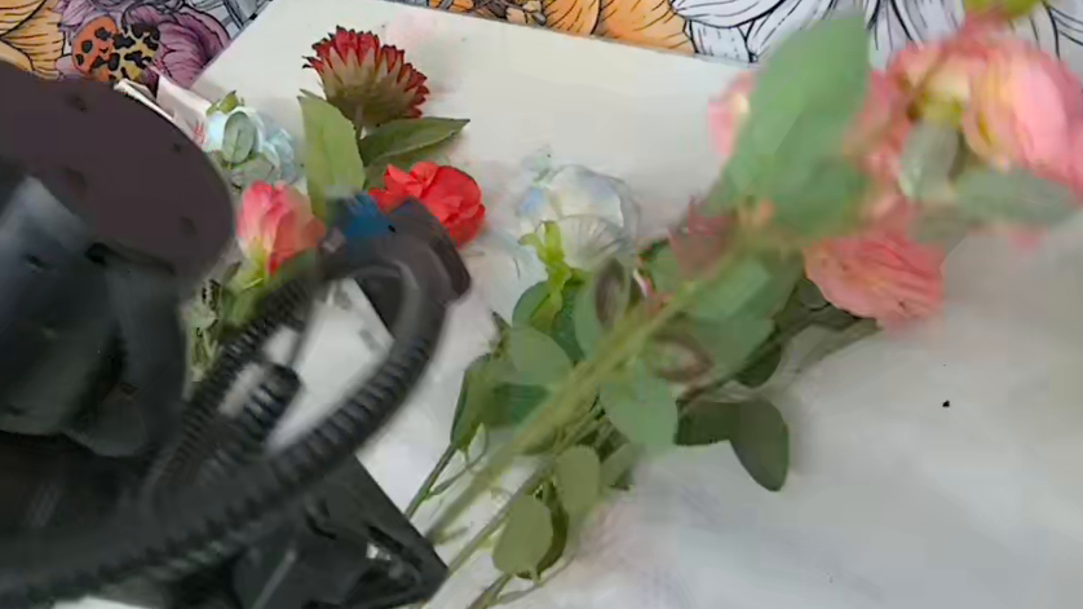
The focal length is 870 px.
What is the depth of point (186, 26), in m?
0.87
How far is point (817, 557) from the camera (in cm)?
40.3
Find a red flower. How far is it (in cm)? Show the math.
Pixel: (370, 75)
Opposite edges: (327, 38), (408, 118)
Apparent size = √((408 - 327)² + (118 - 38)²) = 114 px
Actual size ≈ 8.3 cm
Distance from the camera = focal length · actual size / apparent size = 870 · 8.3 / 114 = 63.3 cm
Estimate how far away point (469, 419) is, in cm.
49.0
